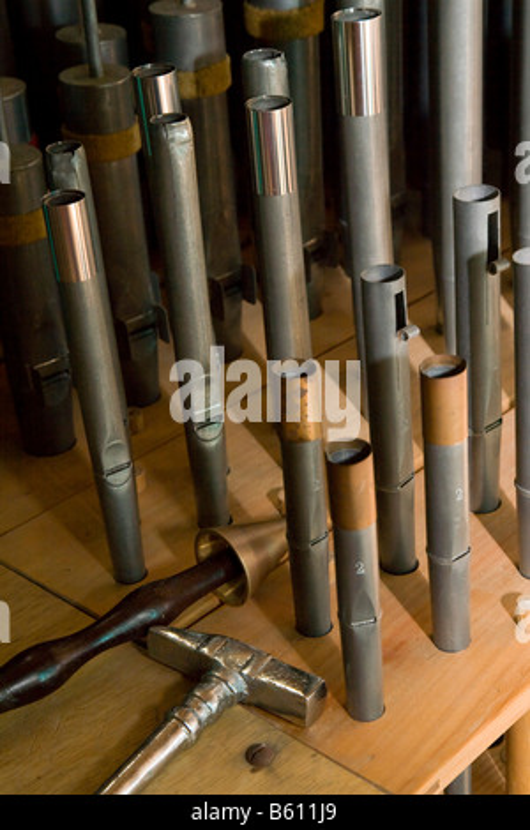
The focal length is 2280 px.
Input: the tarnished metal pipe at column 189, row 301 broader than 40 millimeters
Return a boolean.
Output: False
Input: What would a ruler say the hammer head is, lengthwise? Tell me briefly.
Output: Roughly 93 millimeters.
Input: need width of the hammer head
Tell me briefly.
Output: Somewhere near 28 millimeters.
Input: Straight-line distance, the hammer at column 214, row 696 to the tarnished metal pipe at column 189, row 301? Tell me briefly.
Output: 207 millimeters
